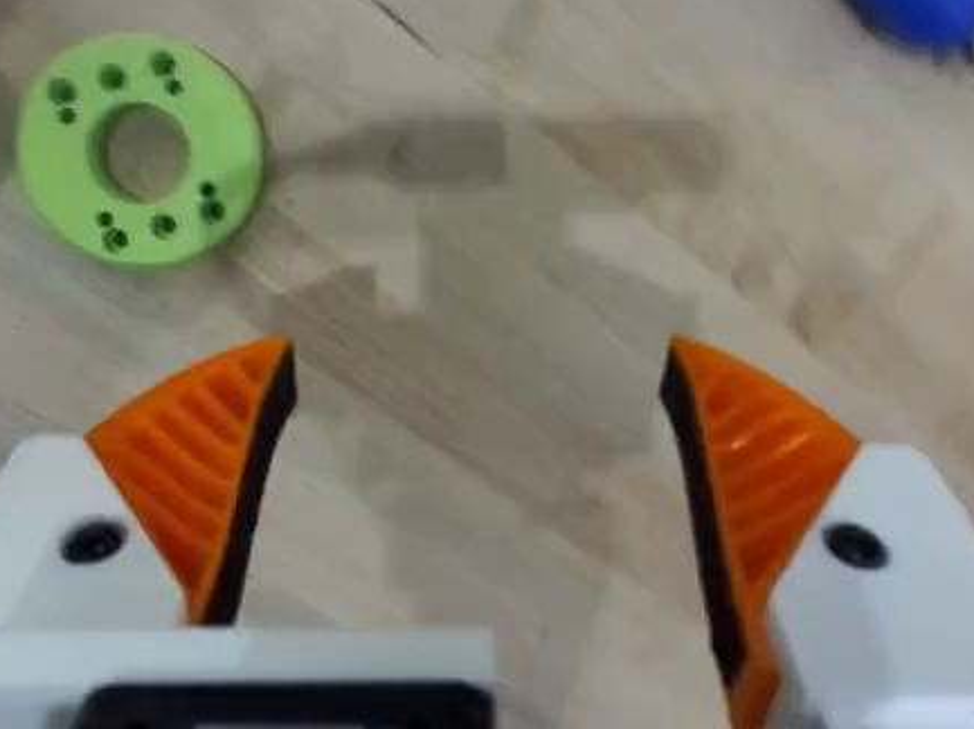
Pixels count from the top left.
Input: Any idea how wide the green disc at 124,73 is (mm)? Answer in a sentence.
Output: The true width of the green disc at 124,73 is 90 millimetres.
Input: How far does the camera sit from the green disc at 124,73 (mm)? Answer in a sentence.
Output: Relative to the camera, the green disc at 124,73 sits at a depth of 307 millimetres.
